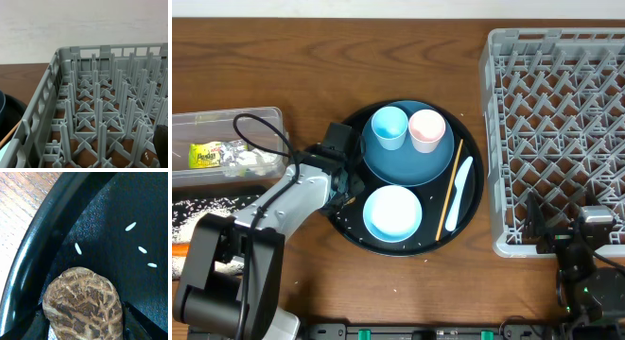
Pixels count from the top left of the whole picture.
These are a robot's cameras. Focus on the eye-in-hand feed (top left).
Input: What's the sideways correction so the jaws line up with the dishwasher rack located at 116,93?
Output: 9.5 centimeters to the right
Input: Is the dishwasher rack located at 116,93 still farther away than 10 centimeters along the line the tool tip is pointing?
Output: Yep
